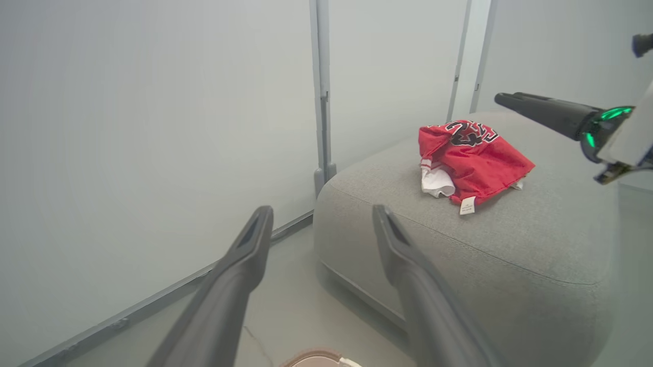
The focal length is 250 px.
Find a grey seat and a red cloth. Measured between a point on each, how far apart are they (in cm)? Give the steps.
Grey seat: at (522, 254), depth ~ 35.6 cm
Red cloth: at (486, 164), depth ~ 44.1 cm
Offset across the image ~ 14.1 cm
Depth offset = 44.1 - 35.6 = 8.5 cm
Distance = sqrt(offset across the image**2 + depth offset**2) = sqrt(14.1**2 + 8.5**2) = 16.5 cm
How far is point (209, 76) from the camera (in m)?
0.571
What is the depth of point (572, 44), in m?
0.989
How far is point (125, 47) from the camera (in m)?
0.446
